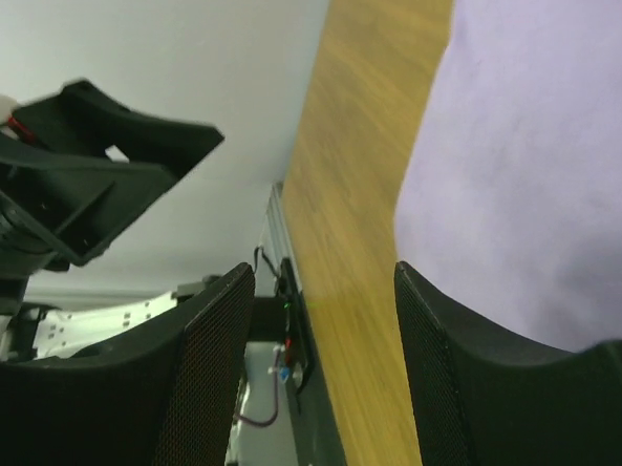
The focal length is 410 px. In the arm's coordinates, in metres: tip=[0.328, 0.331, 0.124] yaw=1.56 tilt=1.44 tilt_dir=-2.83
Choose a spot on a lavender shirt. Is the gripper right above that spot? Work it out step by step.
Lavender shirt: at (535, 206)
Going straight down, the gripper lands at: (530, 287)
Gap right in the image ≈ 0.010 m
Gap up in the image ≈ 0.036 m
Image right, in the arm's axes = (cos(yaw), sin(yaw)) = (cos(1.56), sin(1.56)) = (0.011, 1.000)
Image up, in the arm's axes = (-sin(yaw), cos(yaw)) = (-1.000, 0.011)
Move = gap right × image right + gap up × image up = 0.010 × (0.011, 1.000) + 0.036 × (-1.000, 0.011) = (-0.036, 0.010) m
New position = tip + move = (0.328, 0.331) + (-0.036, 0.010) = (0.292, 0.341) m
Length of the move = √((-0.036)² + 0.010²) = 0.037 m
Lined up (within 0.02 m)? 0.037 ≥ 0.02, so no
